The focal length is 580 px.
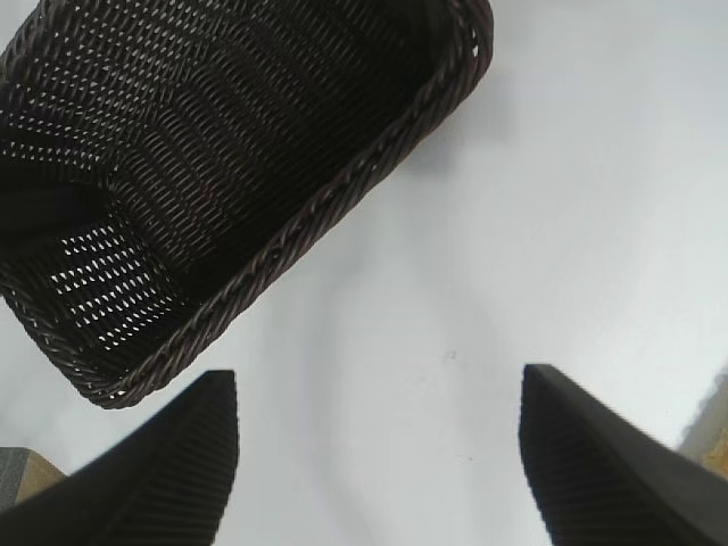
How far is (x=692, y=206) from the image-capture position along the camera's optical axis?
12.31 inches

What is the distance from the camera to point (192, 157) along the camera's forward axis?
1.248 feet

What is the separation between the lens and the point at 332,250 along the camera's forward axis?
1.235 feet

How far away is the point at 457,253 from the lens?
352mm

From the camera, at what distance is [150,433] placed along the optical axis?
0.092 metres

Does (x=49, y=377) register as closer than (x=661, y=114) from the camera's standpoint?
No

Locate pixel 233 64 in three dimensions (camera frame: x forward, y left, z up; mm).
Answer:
(372, 85, 124)

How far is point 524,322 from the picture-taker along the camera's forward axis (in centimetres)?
34.1

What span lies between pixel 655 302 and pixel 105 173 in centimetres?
35.1

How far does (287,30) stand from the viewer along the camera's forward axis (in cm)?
36.2

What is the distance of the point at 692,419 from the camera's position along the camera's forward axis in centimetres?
31.5

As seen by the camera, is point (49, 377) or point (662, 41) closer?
point (662, 41)

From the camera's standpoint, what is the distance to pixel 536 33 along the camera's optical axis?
32.8cm

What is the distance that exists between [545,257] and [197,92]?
24.2 centimetres

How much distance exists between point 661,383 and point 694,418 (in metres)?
0.024

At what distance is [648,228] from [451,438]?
16.6cm

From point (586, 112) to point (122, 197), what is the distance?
0.297 metres

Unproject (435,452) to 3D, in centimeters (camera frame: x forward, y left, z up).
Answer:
(35.7, -4.1, -11.7)

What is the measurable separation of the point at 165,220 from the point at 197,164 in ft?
0.141

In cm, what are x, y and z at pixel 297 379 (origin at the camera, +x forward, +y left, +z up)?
(38.4, 4.6, -7.9)
